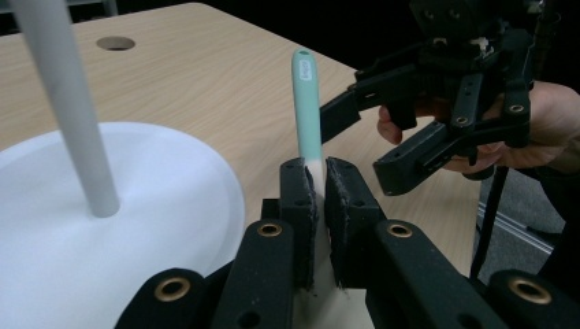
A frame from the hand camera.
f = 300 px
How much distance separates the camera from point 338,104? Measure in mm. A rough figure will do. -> 213
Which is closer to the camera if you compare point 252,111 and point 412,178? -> point 412,178
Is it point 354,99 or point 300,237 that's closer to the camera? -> point 300,237
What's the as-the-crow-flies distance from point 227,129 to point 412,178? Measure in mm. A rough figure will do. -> 233
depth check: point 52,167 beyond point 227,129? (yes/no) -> No
